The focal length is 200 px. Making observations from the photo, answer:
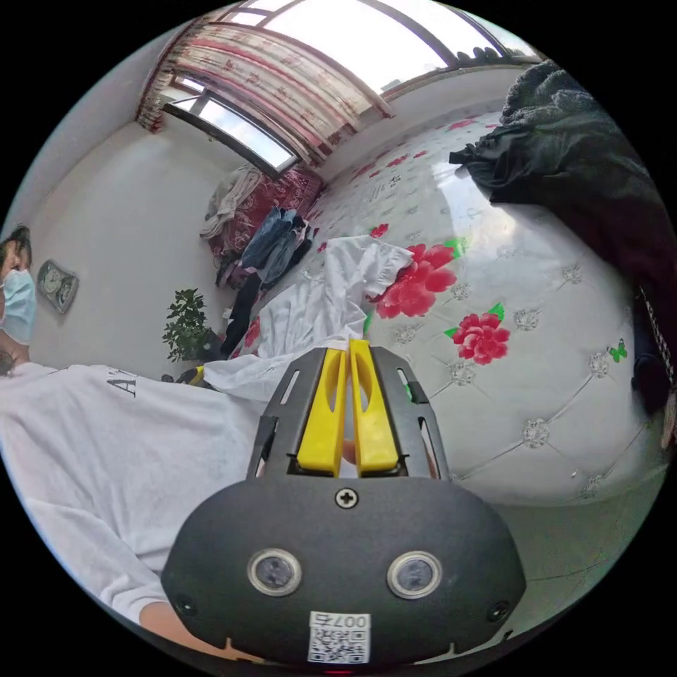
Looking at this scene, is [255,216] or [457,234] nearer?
[457,234]

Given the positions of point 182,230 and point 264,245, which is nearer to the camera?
point 264,245

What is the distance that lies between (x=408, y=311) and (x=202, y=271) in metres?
2.221

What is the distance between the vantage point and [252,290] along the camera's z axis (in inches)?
63.13

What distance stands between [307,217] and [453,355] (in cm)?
204.6

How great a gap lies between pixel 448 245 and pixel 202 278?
2.253 meters

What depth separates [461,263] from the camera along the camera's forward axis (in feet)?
1.254

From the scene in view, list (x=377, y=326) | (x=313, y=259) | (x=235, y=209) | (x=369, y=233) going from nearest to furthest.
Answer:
1. (x=377, y=326)
2. (x=369, y=233)
3. (x=313, y=259)
4. (x=235, y=209)

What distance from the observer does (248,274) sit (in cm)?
171.1

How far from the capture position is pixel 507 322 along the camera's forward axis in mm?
268

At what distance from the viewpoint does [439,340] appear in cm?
35.5

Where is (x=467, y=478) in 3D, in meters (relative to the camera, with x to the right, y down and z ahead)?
(0.193, 0.195, 0.215)

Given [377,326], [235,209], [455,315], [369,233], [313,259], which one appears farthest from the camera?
[235,209]

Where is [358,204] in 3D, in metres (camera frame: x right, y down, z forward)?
(0.138, -0.849, 1.024)

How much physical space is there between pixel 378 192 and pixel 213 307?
1904mm

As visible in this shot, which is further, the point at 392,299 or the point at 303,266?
the point at 303,266

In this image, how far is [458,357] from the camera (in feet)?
1.029

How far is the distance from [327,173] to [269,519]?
2830 millimetres

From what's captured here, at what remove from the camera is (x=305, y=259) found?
1.147 metres

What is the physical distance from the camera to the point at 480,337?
29.7cm

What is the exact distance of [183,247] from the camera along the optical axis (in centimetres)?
162.0

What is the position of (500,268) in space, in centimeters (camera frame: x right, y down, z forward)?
(33.7, -15.7, 30.6)

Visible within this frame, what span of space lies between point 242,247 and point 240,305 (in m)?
0.555
